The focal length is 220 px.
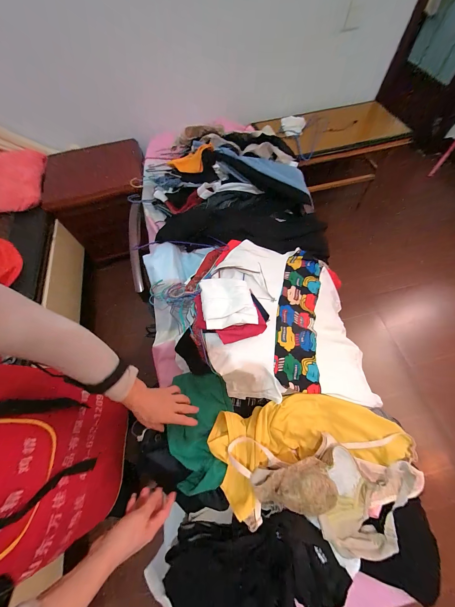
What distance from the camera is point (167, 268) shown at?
718 mm

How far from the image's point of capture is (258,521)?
0.402 meters

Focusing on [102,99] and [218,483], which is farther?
[102,99]

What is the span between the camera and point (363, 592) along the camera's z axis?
1.612ft

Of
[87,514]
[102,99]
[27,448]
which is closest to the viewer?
[27,448]

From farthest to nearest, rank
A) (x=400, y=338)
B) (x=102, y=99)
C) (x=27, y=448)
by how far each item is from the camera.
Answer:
(x=400, y=338) > (x=102, y=99) > (x=27, y=448)

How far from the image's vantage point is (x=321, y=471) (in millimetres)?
416

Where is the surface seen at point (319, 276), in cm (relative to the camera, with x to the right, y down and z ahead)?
(30.1, -8.7, 72.1)

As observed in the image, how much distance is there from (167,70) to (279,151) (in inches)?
19.96

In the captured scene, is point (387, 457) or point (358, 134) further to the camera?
point (358, 134)

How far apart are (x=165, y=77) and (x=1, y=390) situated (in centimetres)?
69.6

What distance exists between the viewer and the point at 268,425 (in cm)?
51.5

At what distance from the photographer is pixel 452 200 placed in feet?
5.255

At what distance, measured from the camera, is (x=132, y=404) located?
41.4 centimetres

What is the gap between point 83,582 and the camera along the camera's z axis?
0.269 m

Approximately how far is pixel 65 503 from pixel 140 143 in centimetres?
136.2

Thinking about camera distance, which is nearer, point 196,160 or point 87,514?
point 87,514

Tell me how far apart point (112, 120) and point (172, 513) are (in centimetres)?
139.4

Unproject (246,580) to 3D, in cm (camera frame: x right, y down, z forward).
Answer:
(3.5, 50.5, 40.1)

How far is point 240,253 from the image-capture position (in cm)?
68.3

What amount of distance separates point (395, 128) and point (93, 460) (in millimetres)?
1906

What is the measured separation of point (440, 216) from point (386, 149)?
90.7cm

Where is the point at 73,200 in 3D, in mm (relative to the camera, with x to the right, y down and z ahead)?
(-750, -500, 1072)
